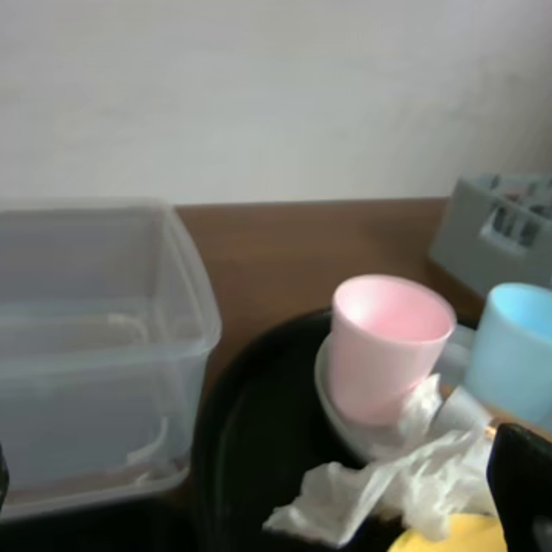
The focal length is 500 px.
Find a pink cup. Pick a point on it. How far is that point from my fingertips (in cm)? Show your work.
Where the fingertips would meet: pixel (246, 453), depth: about 9.5 cm
Pink cup: pixel (394, 322), depth: about 35.6 cm
Forward = object depth - fingertip depth = 35.6 - 9.5 = 26.1 cm
Right of the fingertips: about 10.4 cm
Down from the fingertips: about -0.1 cm
Straight-line distance = sqrt(forward^2 + right^2 + down^2) = sqrt(26.1^2 + 10.4^2 + (-0.1)^2) = 28.1 cm
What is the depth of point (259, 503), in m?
0.289
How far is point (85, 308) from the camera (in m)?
0.421
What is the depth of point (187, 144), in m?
0.618
